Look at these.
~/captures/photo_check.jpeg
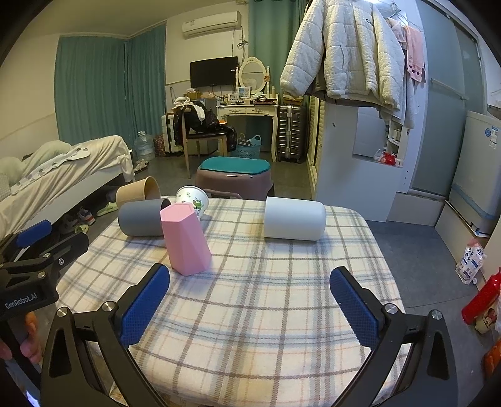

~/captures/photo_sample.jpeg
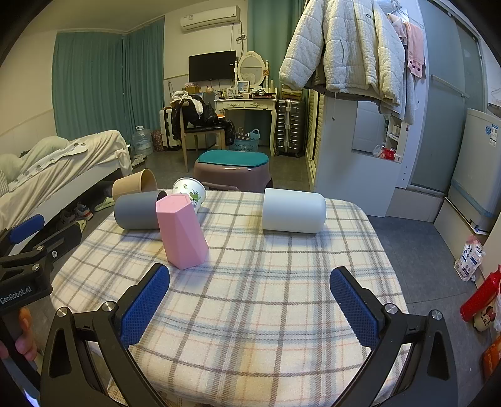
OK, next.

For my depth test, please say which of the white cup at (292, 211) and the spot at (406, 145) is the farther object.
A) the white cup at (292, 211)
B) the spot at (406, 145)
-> B
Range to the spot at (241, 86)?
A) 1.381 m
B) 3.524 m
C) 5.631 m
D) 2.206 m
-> D
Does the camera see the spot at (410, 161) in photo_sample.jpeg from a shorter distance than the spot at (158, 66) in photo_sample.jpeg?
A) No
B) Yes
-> B
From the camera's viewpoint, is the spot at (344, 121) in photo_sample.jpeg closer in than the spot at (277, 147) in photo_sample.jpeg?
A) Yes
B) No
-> A
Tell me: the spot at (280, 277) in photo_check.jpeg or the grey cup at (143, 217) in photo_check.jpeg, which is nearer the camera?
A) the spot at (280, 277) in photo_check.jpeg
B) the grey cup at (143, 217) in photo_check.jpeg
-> A
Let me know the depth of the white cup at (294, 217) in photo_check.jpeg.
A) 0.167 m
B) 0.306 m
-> B
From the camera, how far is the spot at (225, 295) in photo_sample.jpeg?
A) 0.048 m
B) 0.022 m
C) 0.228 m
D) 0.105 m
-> C
